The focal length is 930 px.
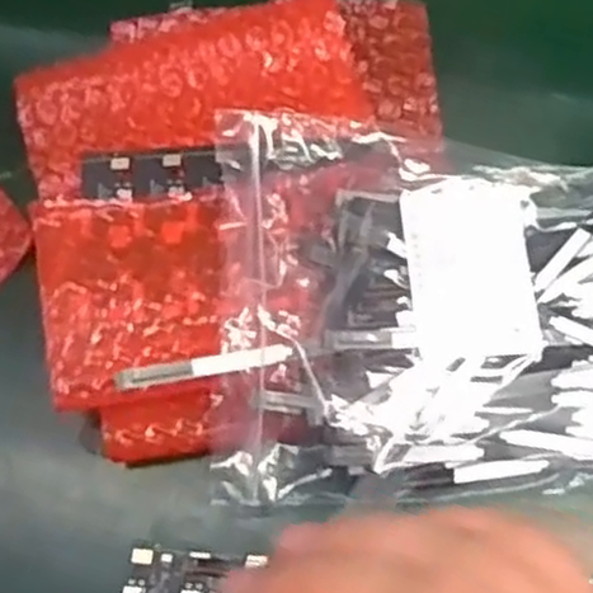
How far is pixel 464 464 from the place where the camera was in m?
0.36

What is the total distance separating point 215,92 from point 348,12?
0.08 meters

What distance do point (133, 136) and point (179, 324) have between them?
0.09 metres

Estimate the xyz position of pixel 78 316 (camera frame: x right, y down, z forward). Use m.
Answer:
(-0.085, 0.008, 0.362)

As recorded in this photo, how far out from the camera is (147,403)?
1.182ft

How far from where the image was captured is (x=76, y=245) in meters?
0.38

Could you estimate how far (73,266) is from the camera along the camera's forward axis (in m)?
0.38

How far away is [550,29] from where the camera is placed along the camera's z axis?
1.17 meters

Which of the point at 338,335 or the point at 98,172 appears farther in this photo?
the point at 98,172

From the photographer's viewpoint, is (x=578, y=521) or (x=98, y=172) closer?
(x=578, y=521)

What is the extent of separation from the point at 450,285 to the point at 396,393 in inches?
2.02

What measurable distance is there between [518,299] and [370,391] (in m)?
0.07

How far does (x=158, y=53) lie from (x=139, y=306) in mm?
111

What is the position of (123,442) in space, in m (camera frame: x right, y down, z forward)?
(-0.067, 0.057, 0.359)

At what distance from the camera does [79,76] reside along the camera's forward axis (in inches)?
15.89

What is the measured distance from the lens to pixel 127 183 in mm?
403

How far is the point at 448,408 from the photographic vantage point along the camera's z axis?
1.172ft

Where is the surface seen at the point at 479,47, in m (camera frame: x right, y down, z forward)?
(0.251, -0.340, 1.280)

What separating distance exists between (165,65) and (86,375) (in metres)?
0.14

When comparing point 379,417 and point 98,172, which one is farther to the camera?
point 98,172

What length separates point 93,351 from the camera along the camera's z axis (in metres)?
0.36
